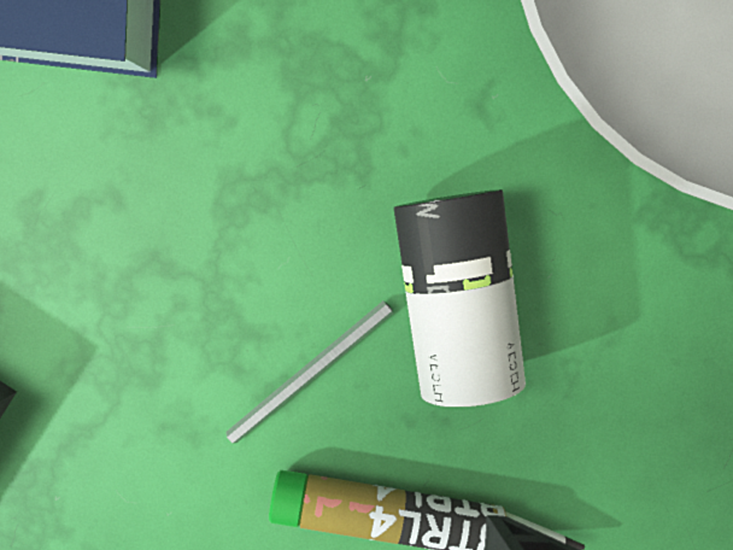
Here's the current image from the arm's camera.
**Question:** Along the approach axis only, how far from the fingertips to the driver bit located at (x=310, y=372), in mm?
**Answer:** The along-axis distance from the fingertips to the driver bit located at (x=310, y=372) works out to 100 mm.

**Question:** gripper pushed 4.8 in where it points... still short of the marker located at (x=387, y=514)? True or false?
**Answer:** False

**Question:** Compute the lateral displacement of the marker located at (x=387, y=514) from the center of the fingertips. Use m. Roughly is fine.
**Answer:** The lateral offset of the marker located at (x=387, y=514) from the gripper fingertips is 0.03 m to the right.

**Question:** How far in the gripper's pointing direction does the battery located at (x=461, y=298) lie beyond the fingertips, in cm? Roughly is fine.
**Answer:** Only counting the approach direction, the battery located at (x=461, y=298) is forward of the fingertip plane by 7 cm.

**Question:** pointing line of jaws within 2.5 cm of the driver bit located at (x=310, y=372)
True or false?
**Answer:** True

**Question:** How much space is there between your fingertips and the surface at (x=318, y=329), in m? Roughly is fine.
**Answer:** From the end effector fingertips to the surface at (x=318, y=329) it is 0.11 m.

